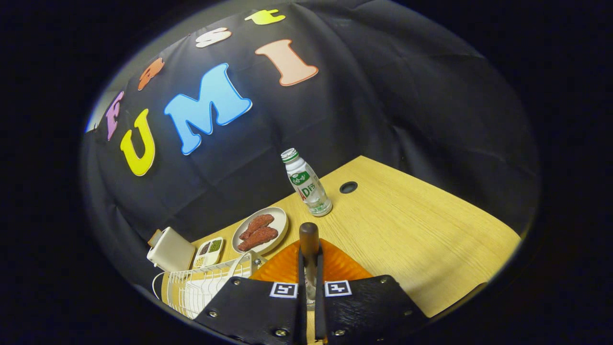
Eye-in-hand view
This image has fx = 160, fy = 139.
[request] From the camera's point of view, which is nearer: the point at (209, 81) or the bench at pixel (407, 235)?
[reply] It's the bench at pixel (407, 235).
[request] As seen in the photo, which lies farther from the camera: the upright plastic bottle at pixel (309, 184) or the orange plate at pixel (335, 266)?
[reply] Looks like the upright plastic bottle.
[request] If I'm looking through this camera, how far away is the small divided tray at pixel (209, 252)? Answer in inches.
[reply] Roughly 16.1 inches from the viewpoint.
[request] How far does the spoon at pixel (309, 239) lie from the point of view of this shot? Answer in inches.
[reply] 4.0 inches, roughly.
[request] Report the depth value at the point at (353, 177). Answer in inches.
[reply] The depth is 20.1 inches.
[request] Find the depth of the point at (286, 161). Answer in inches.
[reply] The camera is 12.8 inches from the point at (286, 161).
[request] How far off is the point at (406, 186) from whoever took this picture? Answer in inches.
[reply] 13.1 inches from the camera.
